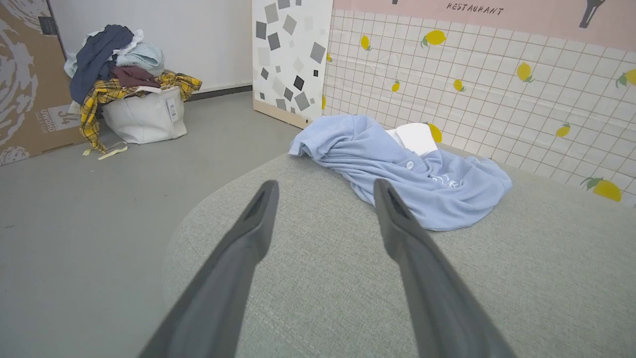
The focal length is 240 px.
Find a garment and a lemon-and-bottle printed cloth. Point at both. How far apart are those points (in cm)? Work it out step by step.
Garment: at (113, 38), depth ≈ 95.4 cm
Lemon-and-bottle printed cloth: at (107, 92), depth ≈ 93.2 cm
Difference across the image ≈ 23.2 cm
Depth difference = 95.4 - 93.2 = 2.2 cm
Distance = √(difference across the image² + depth difference²) = √(23.2² + 2.2²) = 23.3 cm
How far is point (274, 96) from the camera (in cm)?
145.7
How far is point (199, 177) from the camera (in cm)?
99.3
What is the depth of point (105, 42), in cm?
93.1
